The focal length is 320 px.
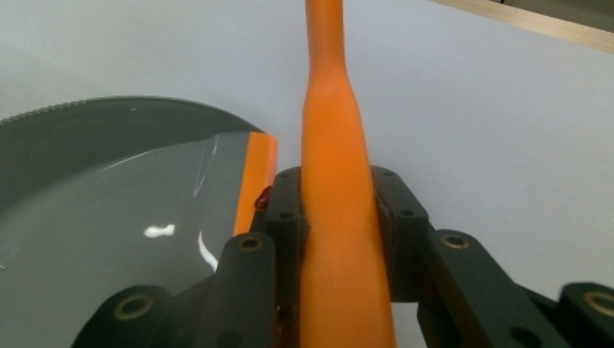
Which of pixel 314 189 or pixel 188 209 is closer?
pixel 314 189

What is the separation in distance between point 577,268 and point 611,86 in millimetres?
183

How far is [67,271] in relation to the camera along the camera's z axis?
13.4 centimetres

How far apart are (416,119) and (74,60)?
25.7 cm

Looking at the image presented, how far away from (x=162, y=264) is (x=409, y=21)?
0.29m

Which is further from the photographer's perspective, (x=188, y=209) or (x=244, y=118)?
(x=244, y=118)

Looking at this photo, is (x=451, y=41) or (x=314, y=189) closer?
(x=314, y=189)

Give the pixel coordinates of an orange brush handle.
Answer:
[336, 218]

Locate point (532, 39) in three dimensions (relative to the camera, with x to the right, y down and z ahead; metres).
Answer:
(0.207, -0.122, 0.286)

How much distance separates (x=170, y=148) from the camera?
0.18 m

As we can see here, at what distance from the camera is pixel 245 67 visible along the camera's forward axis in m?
0.24

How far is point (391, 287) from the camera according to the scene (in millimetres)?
78

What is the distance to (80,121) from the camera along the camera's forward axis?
16.6 cm

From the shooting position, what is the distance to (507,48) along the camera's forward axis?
275 millimetres

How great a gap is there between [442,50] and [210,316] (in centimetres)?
28.5

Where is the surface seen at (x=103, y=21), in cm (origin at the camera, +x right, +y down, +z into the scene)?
(-17.9, -13.4, 27.5)

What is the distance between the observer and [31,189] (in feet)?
0.50

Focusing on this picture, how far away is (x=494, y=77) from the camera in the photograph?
0.25 meters
